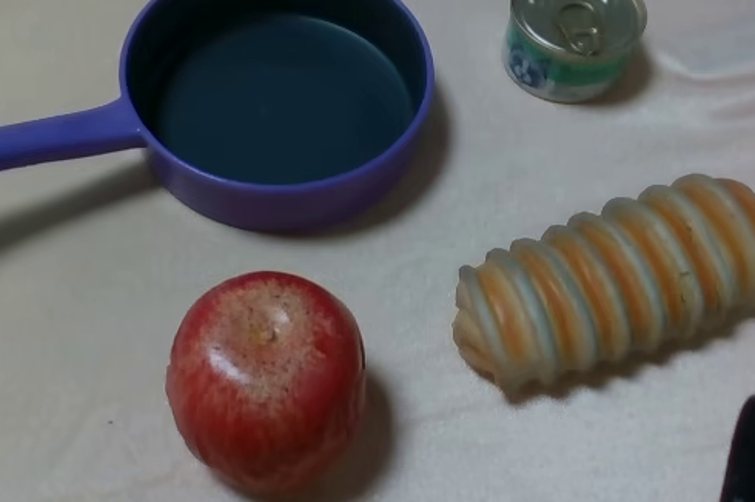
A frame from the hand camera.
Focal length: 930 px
Input: the red apple at (268,376), width
No need to be exact.
Output: The physical width of the red apple at (268,376) comes out to 8 cm.
Input: Estimate how far from the lens the red apple at (268,376) is. No need to be exact.
Output: The red apple at (268,376) lies at roughly 31 cm from the camera.
